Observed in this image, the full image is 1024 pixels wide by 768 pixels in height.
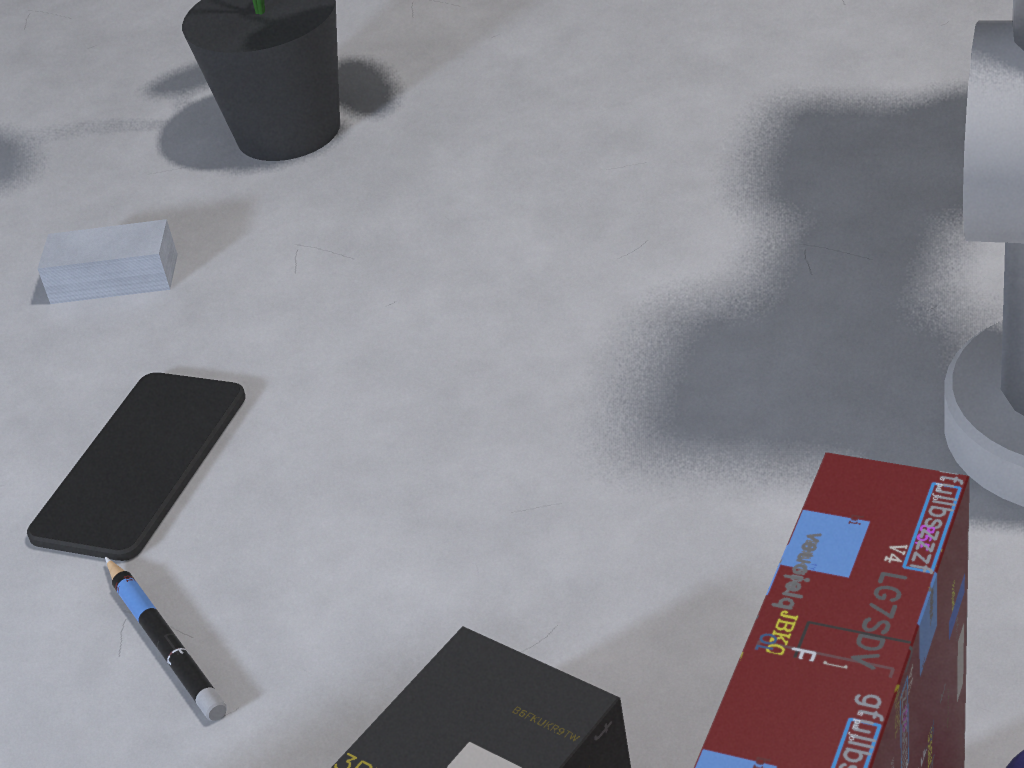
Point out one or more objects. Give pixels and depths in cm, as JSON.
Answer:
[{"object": "marker", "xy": [167, 643], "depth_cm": 97.5}]

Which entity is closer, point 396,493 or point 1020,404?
point 1020,404

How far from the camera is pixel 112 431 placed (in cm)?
112.1

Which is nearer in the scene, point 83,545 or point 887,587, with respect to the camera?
point 887,587

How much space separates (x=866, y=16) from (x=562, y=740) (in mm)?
742

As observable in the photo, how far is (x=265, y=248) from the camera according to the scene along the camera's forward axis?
1263mm

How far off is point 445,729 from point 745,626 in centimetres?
18.1

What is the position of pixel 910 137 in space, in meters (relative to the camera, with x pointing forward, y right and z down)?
(1.258, 0.264, -0.163)

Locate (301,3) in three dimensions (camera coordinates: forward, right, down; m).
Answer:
(1.316, -0.146, -0.264)

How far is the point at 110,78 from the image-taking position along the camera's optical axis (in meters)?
1.48

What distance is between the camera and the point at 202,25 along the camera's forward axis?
4.301 ft

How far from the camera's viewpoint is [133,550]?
3.416ft

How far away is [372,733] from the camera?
844mm

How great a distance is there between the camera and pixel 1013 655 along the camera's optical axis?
0.91m

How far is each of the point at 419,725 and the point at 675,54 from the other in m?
0.69

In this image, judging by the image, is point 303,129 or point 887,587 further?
point 303,129

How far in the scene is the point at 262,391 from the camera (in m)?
1.14

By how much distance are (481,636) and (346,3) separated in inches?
30.42
